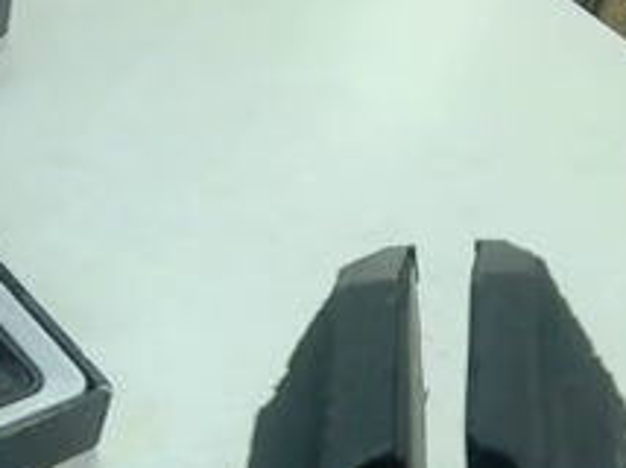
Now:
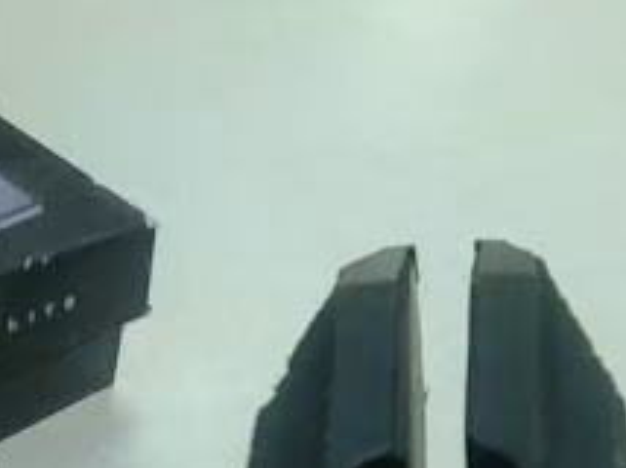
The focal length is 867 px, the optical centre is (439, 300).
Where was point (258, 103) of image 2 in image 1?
[248, 169]
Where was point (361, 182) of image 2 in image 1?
[342, 253]
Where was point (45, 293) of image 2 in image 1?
moved
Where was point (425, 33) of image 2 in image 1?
[409, 106]
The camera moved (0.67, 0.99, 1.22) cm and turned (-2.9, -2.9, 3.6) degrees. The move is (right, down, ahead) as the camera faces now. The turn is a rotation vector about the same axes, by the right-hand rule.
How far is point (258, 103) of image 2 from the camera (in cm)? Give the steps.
In image 1: (248, 169)
Lens distortion: small
Corrected for the turn = (248, 169) rotated by (2.9, 2.9, -3.6) degrees = (283, 136)
Shift in y = 136 - 103 = 33 px
Pixels from centre = 136 - 300 = -164 px
Depth = (focal length * move down - pixels from centre * move ahead) / shift = (867 * 0.99 - (-164) * 1.22) / 33 = (858.33 - (-200.08)) / 33 = 1058.41 / 33 = 32.1 cm
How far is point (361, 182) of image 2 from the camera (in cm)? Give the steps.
In image 1: (342, 253)
Lens distortion: small
Corrected for the turn = (342, 253) rotated by (2.9, 2.9, -3.6) degrees = (382, 214)
Shift in y = 214 - 182 = 32 px
Pixels from centre = 214 - 300 = -86 px
Depth = (focal length * move down - pixels from centre * move ahead) / shift = (867 * 0.99 - (-86) * 1.22) / 32 = (858.33 - (-104.92)) / 32 = 963.25 / 32 = 30.1 cm
